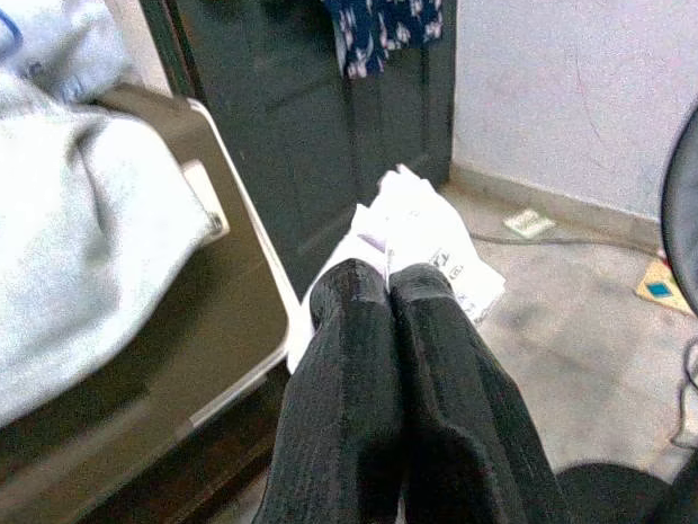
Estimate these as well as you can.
The depth of the wrapper at (426, 236) is 0.116 metres.
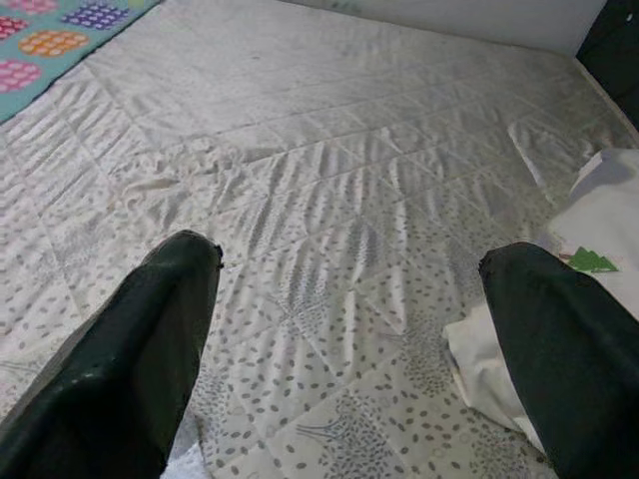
The depth of the pillow at (599, 230) is 0.445 metres.
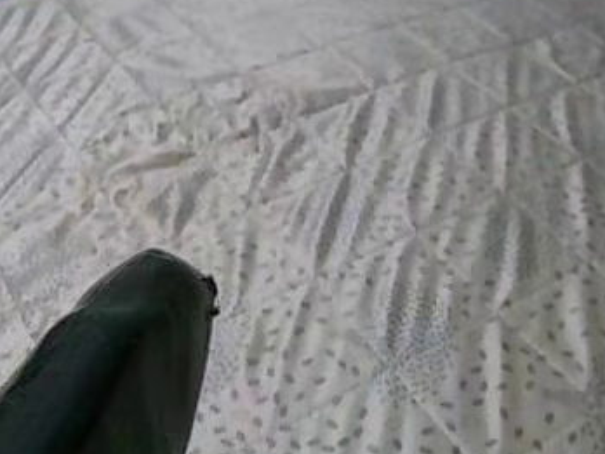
The depth of point (510, 232) is 0.563 metres.
